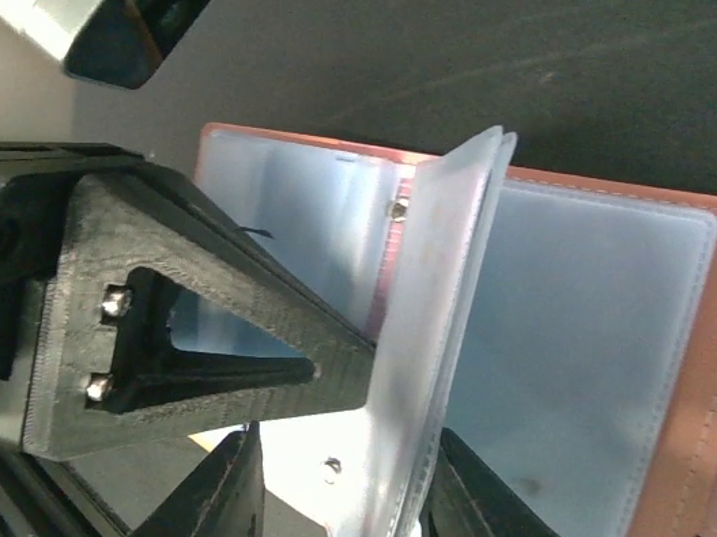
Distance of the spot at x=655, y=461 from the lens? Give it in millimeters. 102 mm
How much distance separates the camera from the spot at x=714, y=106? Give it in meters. 0.108 m
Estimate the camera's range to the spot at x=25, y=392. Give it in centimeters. 11.0 cm
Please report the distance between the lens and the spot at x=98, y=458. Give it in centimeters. 20.8 cm
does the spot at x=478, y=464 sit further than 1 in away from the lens Yep
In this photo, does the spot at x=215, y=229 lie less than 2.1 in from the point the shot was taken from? Nope
